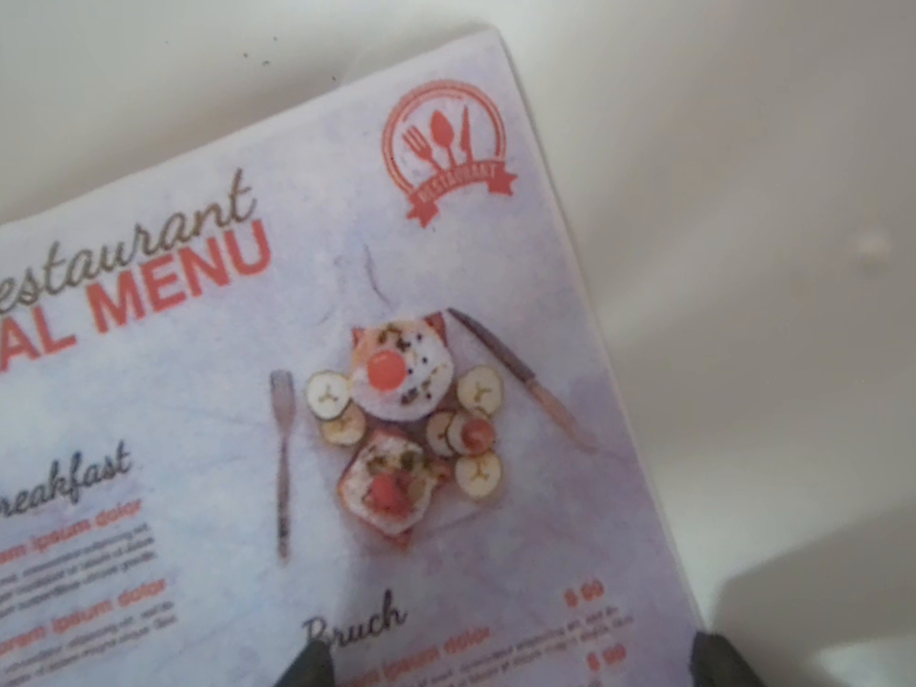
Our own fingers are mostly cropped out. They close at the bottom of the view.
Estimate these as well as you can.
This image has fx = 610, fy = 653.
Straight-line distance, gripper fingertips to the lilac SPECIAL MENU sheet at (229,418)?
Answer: Roughly 6.6 centimeters.
